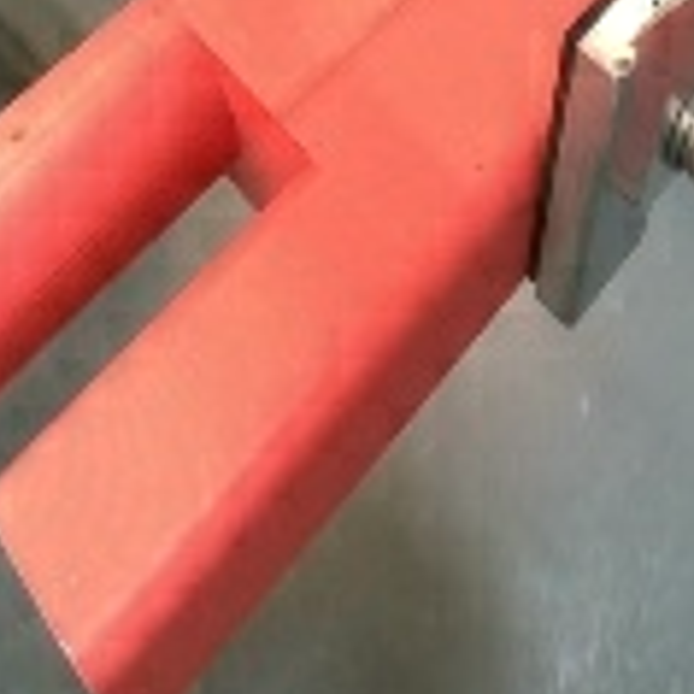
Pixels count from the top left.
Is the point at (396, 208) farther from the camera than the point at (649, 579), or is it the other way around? point at (649, 579)
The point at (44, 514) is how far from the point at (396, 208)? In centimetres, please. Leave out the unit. 5.2
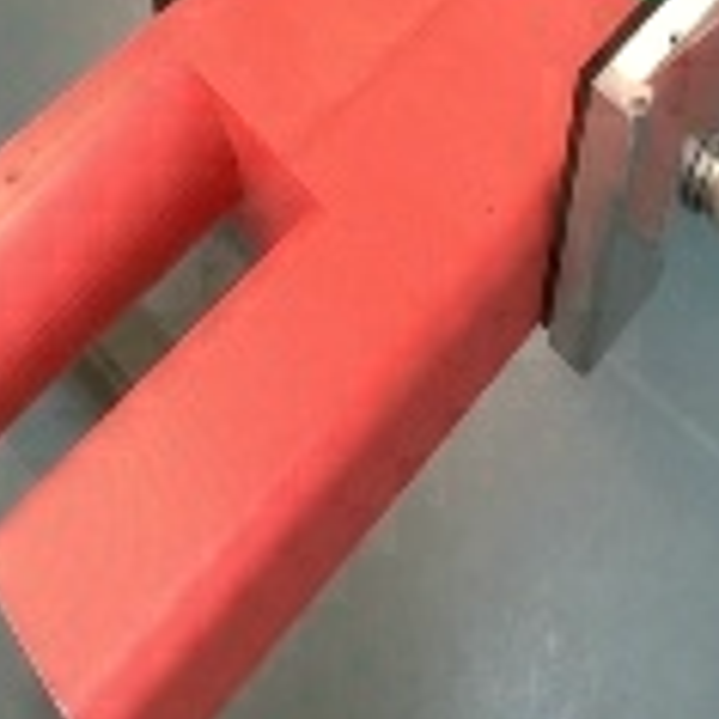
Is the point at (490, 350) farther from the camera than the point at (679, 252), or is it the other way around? point at (679, 252)
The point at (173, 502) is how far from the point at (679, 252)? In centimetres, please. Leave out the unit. 28.6
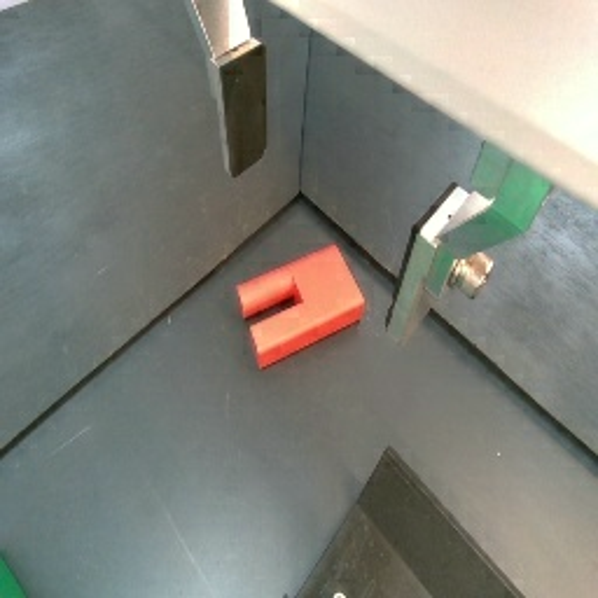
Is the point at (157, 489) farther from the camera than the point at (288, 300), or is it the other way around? point at (288, 300)
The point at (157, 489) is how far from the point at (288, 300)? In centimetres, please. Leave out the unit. 16.4
